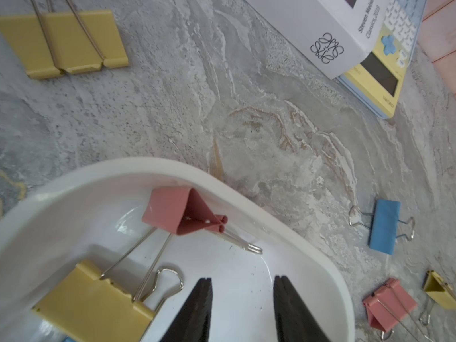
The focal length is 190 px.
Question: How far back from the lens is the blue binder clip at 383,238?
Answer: roughly 18.9 centimetres

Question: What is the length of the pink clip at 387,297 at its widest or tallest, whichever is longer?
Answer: roughly 5.0 centimetres

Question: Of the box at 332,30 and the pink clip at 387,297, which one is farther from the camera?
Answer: the pink clip

